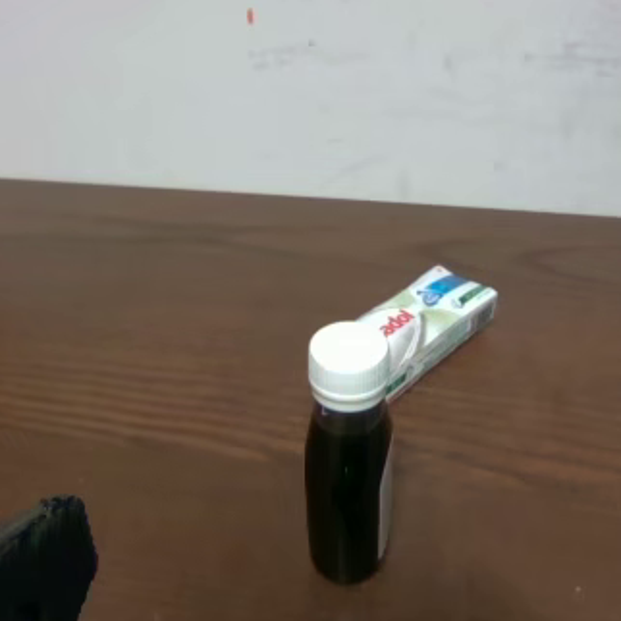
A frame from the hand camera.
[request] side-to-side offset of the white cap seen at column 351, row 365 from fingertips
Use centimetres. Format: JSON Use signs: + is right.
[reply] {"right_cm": -0.7}
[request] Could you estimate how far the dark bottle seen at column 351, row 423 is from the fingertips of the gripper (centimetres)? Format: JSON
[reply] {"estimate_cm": 13.9}
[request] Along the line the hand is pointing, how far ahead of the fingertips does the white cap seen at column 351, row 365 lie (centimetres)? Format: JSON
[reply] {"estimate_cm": 12.2}
